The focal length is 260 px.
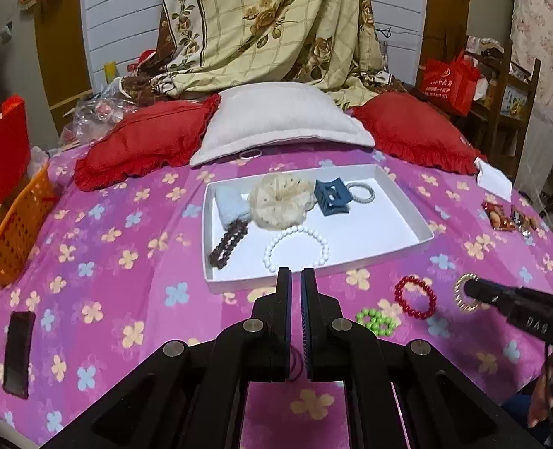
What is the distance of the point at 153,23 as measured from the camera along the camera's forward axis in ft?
2.62

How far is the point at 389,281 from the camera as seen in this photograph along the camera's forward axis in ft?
1.07

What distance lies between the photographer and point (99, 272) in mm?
342

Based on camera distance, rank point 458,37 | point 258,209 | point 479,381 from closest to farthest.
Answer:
1. point 479,381
2. point 258,209
3. point 458,37

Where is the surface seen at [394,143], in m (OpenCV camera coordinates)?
(0.297, -0.203, 0.573)

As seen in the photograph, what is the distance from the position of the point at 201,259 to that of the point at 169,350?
0.31 m

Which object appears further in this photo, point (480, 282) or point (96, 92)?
point (96, 92)

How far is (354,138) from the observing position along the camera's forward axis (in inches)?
21.74

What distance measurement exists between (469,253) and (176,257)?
18.99 inches

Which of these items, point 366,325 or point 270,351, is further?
point 366,325

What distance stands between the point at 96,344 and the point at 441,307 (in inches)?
18.81

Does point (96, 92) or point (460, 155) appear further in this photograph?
point (96, 92)

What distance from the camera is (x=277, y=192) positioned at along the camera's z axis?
16.55 inches

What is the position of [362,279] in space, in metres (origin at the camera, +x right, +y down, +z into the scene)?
(0.117, 0.077, 0.333)

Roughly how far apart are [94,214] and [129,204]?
0.09m

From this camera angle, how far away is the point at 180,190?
484 millimetres

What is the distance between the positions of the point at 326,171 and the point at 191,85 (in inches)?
25.89

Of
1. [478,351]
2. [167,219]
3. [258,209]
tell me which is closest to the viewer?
[478,351]

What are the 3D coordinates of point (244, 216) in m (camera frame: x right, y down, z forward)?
(-0.049, -0.012, 0.392)

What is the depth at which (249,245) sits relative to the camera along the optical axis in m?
0.38

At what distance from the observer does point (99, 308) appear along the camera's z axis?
0.976 ft

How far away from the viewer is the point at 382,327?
10.86 inches

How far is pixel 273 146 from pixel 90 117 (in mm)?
717
